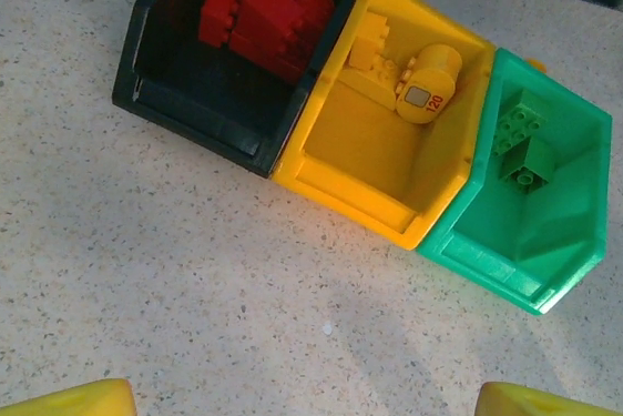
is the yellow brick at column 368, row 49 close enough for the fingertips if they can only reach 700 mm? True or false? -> true
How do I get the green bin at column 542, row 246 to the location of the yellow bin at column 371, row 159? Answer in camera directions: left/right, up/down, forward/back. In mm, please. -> left by 143 mm, up by 75 mm and forward by 10 mm
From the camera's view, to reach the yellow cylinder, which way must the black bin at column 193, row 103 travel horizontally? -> right
